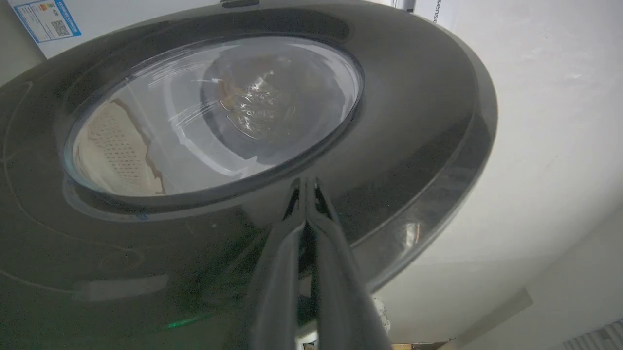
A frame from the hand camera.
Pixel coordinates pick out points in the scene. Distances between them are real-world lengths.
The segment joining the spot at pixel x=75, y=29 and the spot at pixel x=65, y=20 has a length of 2 centimetres.
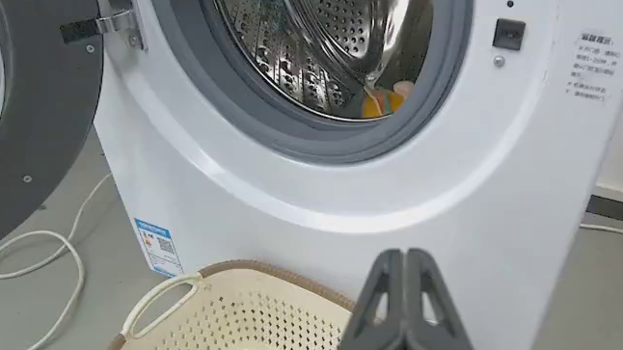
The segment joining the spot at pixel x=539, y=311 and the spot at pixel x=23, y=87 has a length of 57 centimetres.
